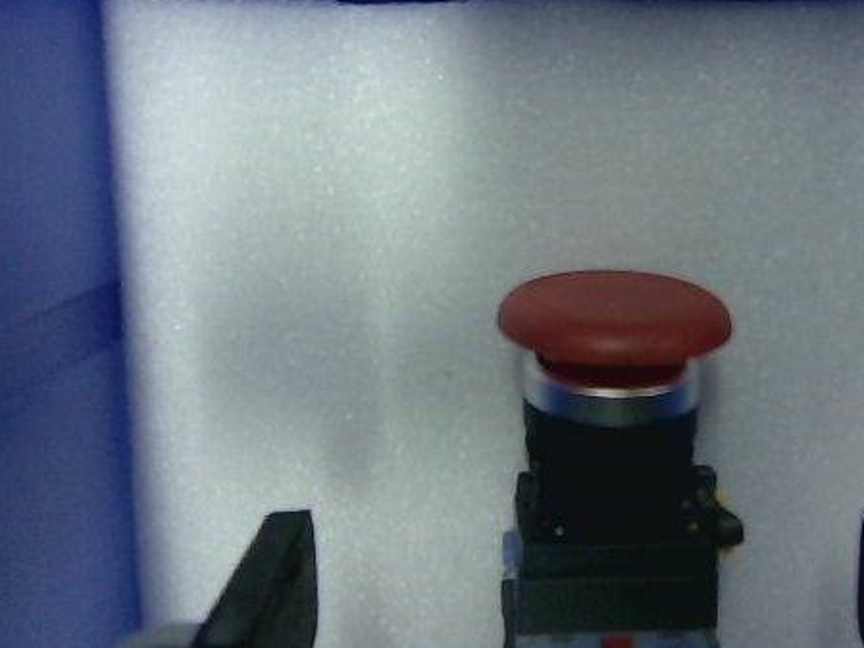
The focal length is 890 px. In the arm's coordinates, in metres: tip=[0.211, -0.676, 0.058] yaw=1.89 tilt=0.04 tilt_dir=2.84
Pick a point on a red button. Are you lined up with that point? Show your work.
Red button: pixel (616, 477)
Going straight down, the gripper lands at: (595, 529)
Error right in the picture ≈ 0.002 m
Error up in the picture ≈ 0.016 m
Picture right, in the arm's axes = (cos(yaw), sin(yaw)) = (cos(1.89), sin(1.89)) = (-0.314, 0.949)
Picture up, in the arm's axes = (-sin(yaw), cos(yaw)) = (-0.949, -0.314)
Move = error right · picture right + error up · picture up = 0.002 · (-0.314, 0.949) + 0.016 · (-0.949, -0.314) = (-0.016, -0.003) m
New position = tip + move = (0.211, -0.676) + (-0.016, -0.003) = (0.195, -0.679) m
Length of the move = √((-0.016)² + (-0.003)²) = 0.016 m
Lined up (within 0.02 m)? 0.016 < 0.02, so yes
